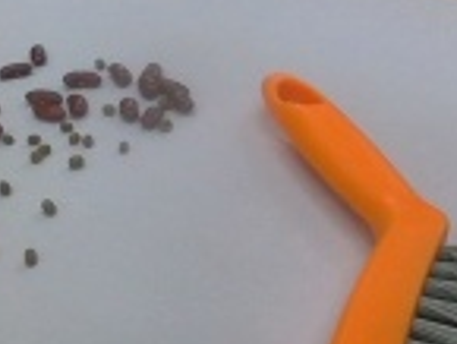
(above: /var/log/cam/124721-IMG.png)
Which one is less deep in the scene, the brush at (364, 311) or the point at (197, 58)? brush at (364, 311)
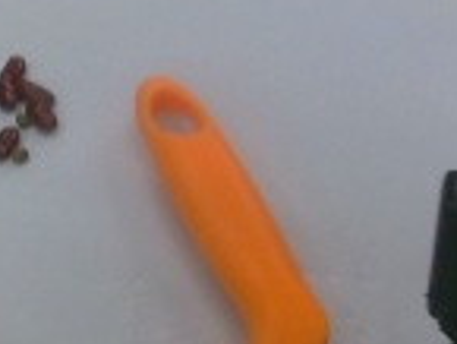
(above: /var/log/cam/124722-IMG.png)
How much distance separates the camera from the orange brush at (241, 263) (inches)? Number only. 7.2
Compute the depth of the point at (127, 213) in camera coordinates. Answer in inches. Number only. 8.2
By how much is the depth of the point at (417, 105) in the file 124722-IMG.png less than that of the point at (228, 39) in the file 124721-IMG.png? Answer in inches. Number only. 3.9
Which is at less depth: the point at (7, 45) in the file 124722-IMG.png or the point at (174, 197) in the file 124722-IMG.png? point at (174, 197) in the file 124722-IMG.png
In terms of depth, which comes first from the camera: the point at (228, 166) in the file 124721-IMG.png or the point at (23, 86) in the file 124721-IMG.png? point at (228, 166) in the file 124721-IMG.png
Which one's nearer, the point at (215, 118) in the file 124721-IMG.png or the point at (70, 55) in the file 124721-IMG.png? point at (215, 118) in the file 124721-IMG.png
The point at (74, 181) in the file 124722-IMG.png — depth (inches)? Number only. 8.5
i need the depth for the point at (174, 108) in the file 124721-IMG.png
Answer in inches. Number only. 11.4
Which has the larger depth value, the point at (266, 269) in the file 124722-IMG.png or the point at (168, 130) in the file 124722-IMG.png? point at (168, 130) in the file 124722-IMG.png
